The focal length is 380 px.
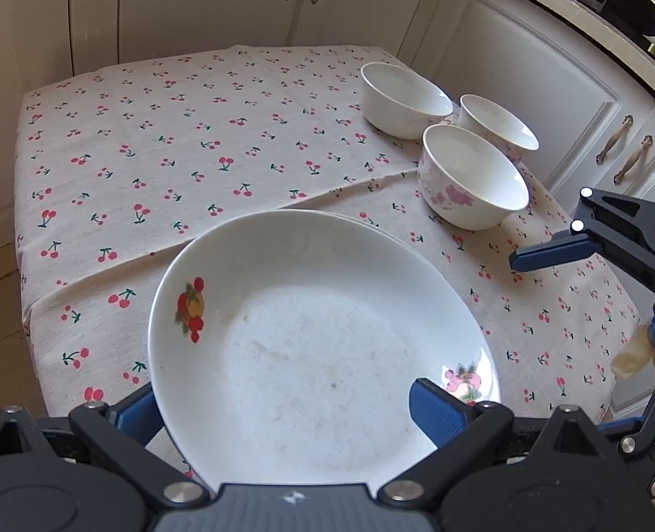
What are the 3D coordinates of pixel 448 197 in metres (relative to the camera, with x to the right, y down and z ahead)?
(0.099, -0.057, 0.294)

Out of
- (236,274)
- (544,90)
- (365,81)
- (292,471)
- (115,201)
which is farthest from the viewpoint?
(544,90)

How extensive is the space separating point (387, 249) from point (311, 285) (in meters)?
0.044

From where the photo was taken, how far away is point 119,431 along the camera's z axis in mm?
75

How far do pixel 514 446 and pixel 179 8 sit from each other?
0.750 meters

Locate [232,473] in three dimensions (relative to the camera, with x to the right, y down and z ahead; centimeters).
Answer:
(-3.3, 7.5, 11.8)

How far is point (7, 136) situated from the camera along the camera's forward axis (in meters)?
0.472

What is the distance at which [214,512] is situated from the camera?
47mm

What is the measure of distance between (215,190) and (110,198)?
0.271ft

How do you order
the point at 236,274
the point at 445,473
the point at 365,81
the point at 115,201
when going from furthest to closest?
1. the point at 365,81
2. the point at 115,201
3. the point at 236,274
4. the point at 445,473

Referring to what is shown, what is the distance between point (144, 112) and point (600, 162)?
846mm

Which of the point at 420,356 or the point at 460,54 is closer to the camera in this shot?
the point at 420,356

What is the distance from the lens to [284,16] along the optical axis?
0.676 meters

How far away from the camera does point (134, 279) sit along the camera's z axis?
0.214m

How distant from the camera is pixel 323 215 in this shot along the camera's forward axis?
7.43 inches

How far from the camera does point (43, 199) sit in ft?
0.740

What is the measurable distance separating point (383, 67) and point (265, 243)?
0.332 metres

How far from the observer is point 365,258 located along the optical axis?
19.1 centimetres

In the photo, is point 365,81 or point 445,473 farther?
point 365,81

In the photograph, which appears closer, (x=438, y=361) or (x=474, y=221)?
(x=438, y=361)

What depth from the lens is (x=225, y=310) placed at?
0.516 ft

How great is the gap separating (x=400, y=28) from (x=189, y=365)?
1055mm

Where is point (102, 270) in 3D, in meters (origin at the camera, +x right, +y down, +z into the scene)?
(-0.139, 0.001, 0.203)
